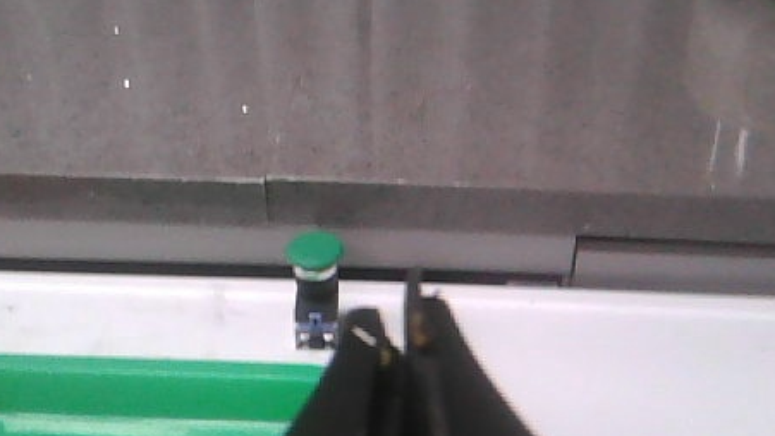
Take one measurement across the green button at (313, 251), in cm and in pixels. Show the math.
Real size: about 3.6 cm
Edge pixels: (287, 251), (342, 251)
Apparent size = 342 - 287 = 55 px
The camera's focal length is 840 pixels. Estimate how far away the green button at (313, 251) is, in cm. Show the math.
Distance from the camera = focal length * real size / apparent size = 840 * 3.6 / 55 = 55.0 cm
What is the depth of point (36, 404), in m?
0.53
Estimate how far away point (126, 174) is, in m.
0.60
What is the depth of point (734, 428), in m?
0.53
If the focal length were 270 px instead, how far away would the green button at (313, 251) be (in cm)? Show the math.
Distance from the camera = focal length * real size / apparent size = 270 * 3.6 / 55 = 17.7 cm
